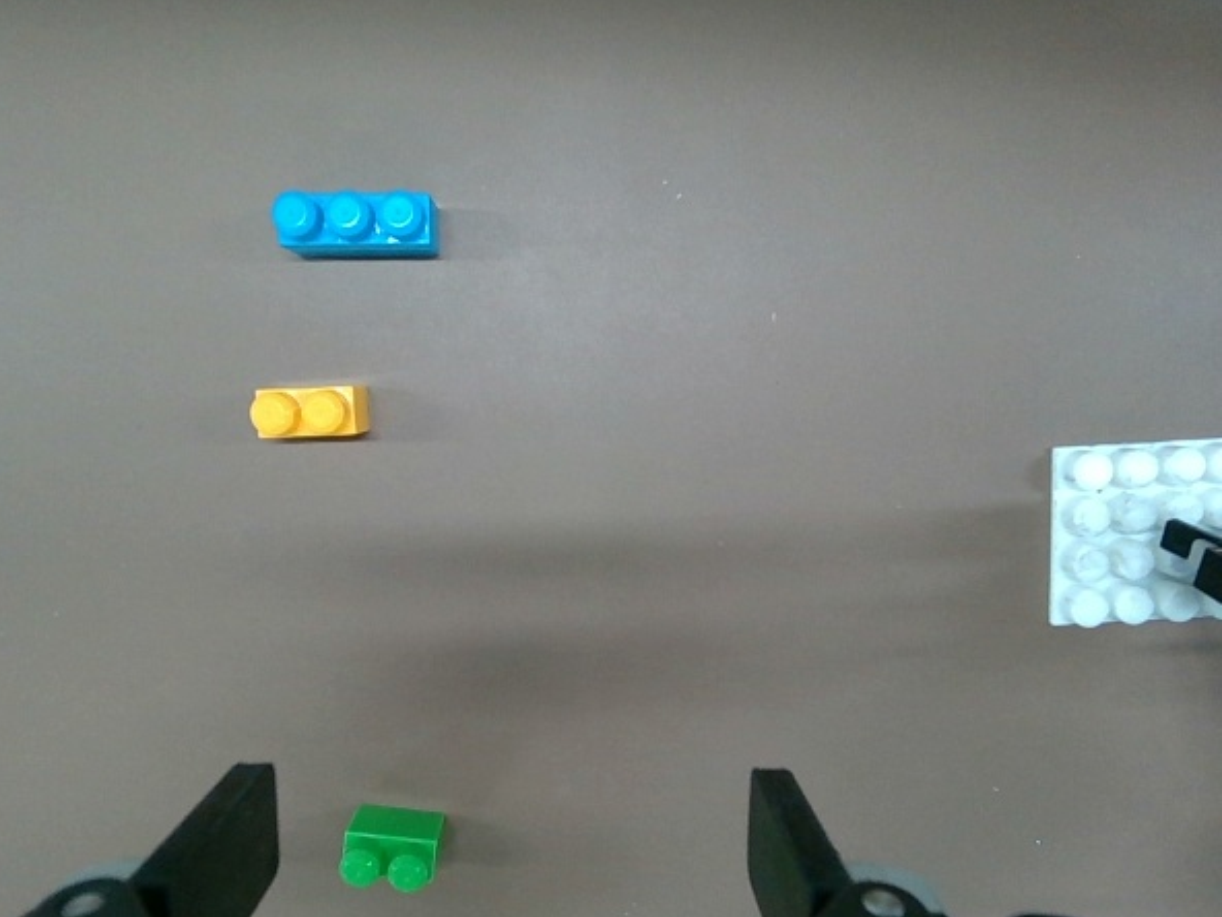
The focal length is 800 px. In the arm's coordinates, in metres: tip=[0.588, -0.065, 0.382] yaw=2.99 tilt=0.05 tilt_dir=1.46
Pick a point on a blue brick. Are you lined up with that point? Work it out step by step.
Blue brick: pixel (343, 224)
Where the gripper would land: (552, 493)
Error right in the image: about -0.120 m
Error up in the image: about 0.174 m
Image right, in the arm's axes = (cos(yaw), sin(yaw)) = (cos(2.99), sin(2.99)) = (-0.989, 0.151)
Image up, in the arm's axes = (-sin(yaw), cos(yaw)) = (-0.151, -0.989)
Move = error right * image right + error up * image up = -0.120 * (-0.989, 0.151) + 0.174 * (-0.151, -0.989) = (0.092, -0.190) m
Goal = tip + move = (0.588, -0.065) + (0.092, -0.190) = (0.680, -0.255) m
Distance to move = sqrt(0.092^2 + (-0.190)^2) = 0.211 m
Lined up (within 0.02 m)? 0.211 >= 0.02, so no
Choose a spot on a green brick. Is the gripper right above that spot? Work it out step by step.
Green brick: pixel (393, 843)
Where the gripper would land: (552, 493)
Error right in the image: about -0.112 m
Error up in the image: about -0.228 m
Image right, in the arm's axes = (cos(yaw), sin(yaw)) = (cos(2.99), sin(2.99)) = (-0.989, 0.151)
Image up, in the arm's axes = (-sin(yaw), cos(yaw)) = (-0.151, -0.989)
Move = error right * image right + error up * image up = -0.112 * (-0.989, 0.151) + (-0.228) * (-0.151, -0.989) = (0.145, 0.209) m
Goal = tip + move = (0.588, -0.065) + (0.145, 0.209) = (0.733, 0.144) m
Distance to move = sqrt(0.145^2 + 0.209^2) = 0.254 m
Lined up (within 0.02 m)? 0.254 >= 0.02, so no
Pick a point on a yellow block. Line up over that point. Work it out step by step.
Yellow block: pixel (283, 412)
Where the gripper would land: (552, 493)
Error right in the image: about -0.161 m
Error up in the image: about 0.062 m
Image right, in the arm's axes = (cos(yaw), sin(yaw)) = (cos(2.99), sin(2.99)) = (-0.989, 0.151)
Image up, in the arm's axes = (-sin(yaw), cos(yaw)) = (-0.151, -0.989)
Move = error right * image right + error up * image up = -0.161 * (-0.989, 0.151) + 0.062 * (-0.151, -0.989) = (0.150, -0.086) m
Goal = tip + move = (0.588, -0.065) + (0.150, -0.086) = (0.738, -0.151) m
Distance to move = sqrt(0.150^2 + (-0.086)^2) = 0.173 m
Lined up to begin with (within 0.02 m)? 0.173 >= 0.02, so no
